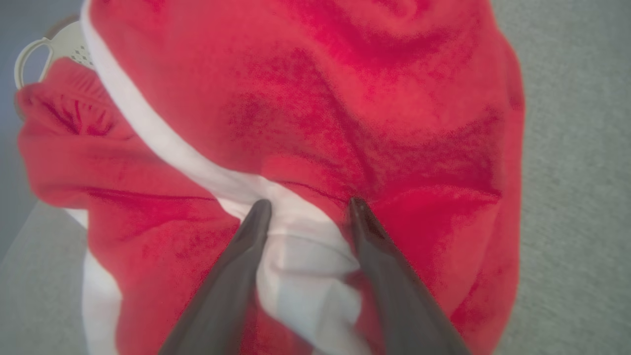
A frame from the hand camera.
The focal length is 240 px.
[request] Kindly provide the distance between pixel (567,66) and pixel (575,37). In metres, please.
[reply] Approximately 0.026 m.
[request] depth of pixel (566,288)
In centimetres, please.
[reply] Approximately 9.3 cm.
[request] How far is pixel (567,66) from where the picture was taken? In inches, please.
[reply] Approximately 4.9 in.
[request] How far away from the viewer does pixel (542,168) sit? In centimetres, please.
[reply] Approximately 10.7 cm.
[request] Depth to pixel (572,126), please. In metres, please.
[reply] Approximately 0.113 m.
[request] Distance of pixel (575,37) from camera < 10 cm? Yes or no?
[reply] No.
